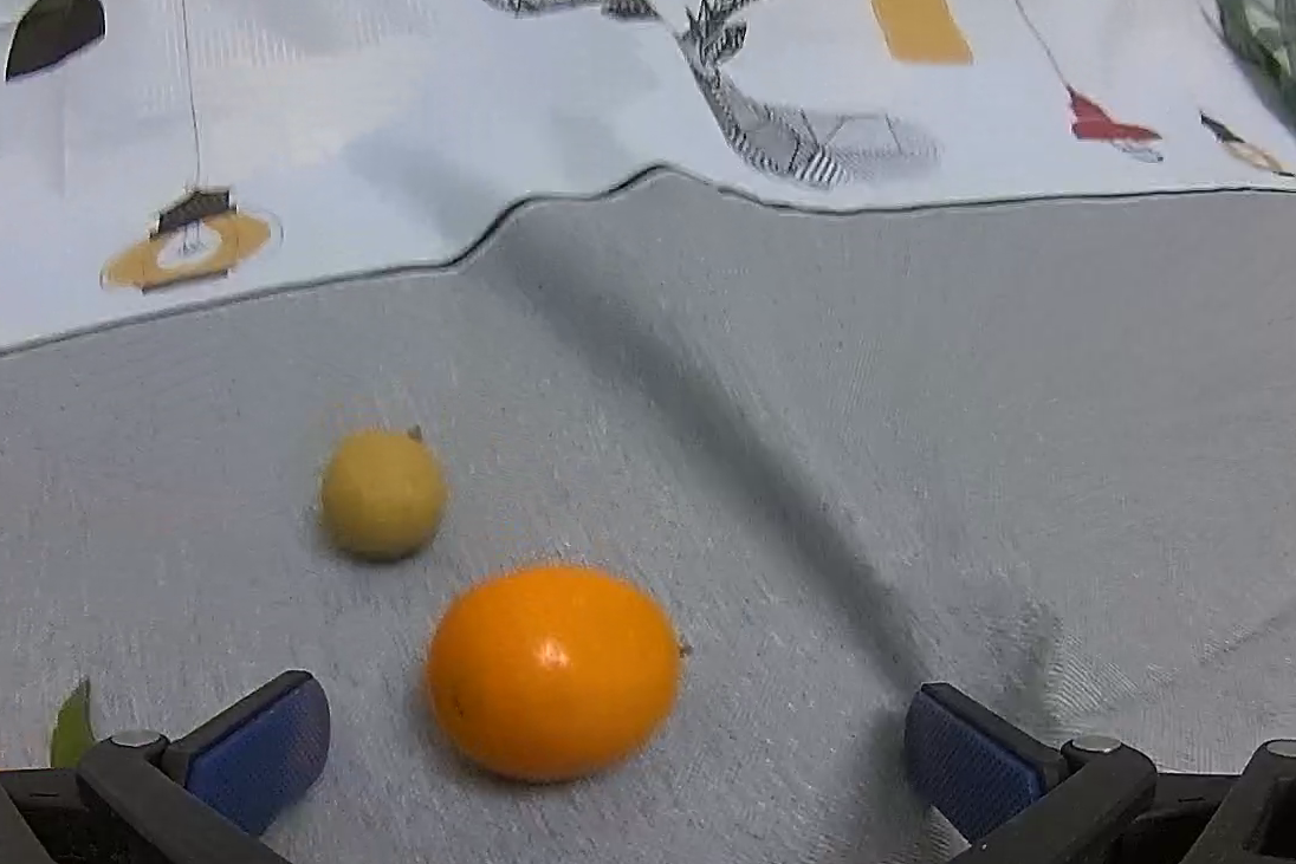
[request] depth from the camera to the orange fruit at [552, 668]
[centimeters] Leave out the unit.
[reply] 12.7
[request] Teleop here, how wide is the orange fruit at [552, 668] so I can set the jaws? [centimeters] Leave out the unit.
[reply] 3.9
